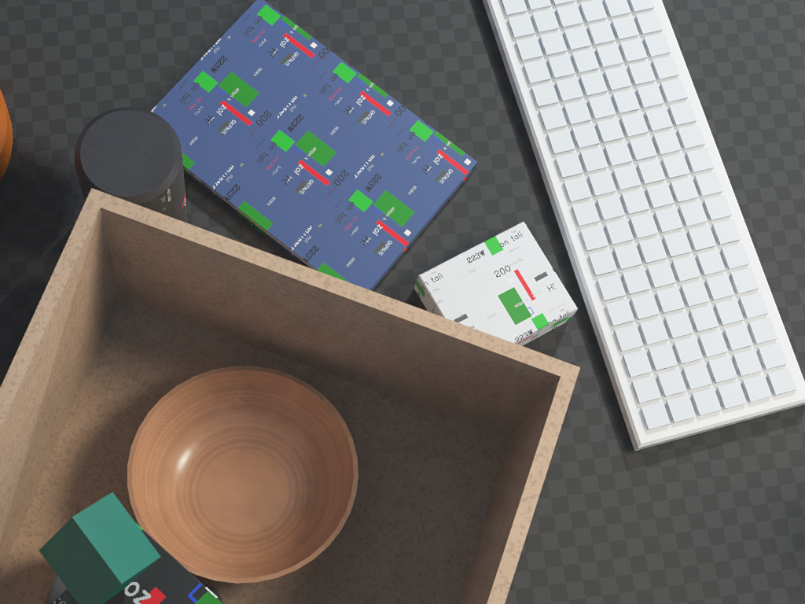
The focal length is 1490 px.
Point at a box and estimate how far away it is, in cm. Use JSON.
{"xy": [499, 289], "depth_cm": 102.1}
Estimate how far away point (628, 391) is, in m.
1.023
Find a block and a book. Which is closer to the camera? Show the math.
Block: pixel (99, 551), depth ≈ 81.6 cm
Book: pixel (310, 149), depth ≈ 105.6 cm
Depths: 81.6 < 105.6
Closer to the camera: block
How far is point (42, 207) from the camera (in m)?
1.033
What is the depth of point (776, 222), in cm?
109.0
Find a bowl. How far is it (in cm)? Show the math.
Position in the image: (243, 473)
Edge pixels: (161, 397), (327, 548)
Size in pixels = √((327 - 161)² + (548 - 397)²) = 224 px
Actual size ≈ 14.5 cm
Depth = focal length · actual size / size in pixels = 1490 · 14.5 / 224 = 96.5 cm
